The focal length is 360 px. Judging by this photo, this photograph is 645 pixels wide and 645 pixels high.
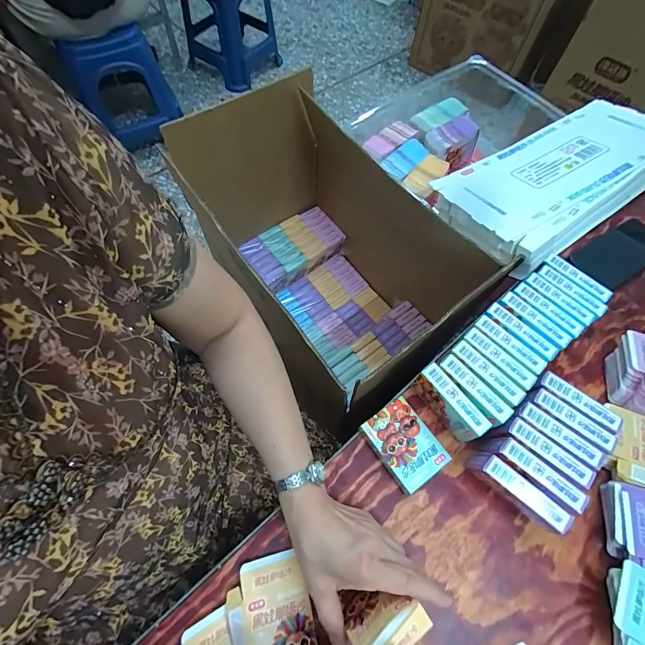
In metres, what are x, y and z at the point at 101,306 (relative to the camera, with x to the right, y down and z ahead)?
(-0.129, -0.009, 0.211)

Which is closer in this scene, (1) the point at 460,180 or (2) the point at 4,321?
(2) the point at 4,321

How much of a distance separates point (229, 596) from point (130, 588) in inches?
3.79

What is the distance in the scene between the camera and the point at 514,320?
0.45 metres

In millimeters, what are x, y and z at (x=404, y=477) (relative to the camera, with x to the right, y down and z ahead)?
(93, 175, 408)

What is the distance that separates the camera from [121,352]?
22.7 cm

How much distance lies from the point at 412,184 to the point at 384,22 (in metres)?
1.82

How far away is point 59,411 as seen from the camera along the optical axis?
202mm

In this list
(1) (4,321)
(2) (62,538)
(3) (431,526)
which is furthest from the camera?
(3) (431,526)

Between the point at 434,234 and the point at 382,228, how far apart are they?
0.17 m

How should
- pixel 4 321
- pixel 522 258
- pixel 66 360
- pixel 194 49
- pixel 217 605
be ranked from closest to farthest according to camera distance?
1. pixel 4 321
2. pixel 66 360
3. pixel 217 605
4. pixel 522 258
5. pixel 194 49

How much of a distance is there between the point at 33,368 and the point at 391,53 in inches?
88.25

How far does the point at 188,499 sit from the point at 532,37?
6.187ft

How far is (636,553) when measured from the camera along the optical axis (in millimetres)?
381

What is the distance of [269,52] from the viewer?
1.88m

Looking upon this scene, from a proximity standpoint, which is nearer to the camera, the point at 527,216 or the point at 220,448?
the point at 220,448

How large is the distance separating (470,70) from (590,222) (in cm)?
50.6

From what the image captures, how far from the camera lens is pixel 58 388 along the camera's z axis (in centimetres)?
19.9

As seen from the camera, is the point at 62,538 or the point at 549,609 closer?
the point at 62,538

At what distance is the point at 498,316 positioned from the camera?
0.45 metres

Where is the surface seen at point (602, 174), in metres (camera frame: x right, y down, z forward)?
(0.458, -0.242, 0.589)

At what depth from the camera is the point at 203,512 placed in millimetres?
423

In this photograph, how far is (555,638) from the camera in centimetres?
37.3
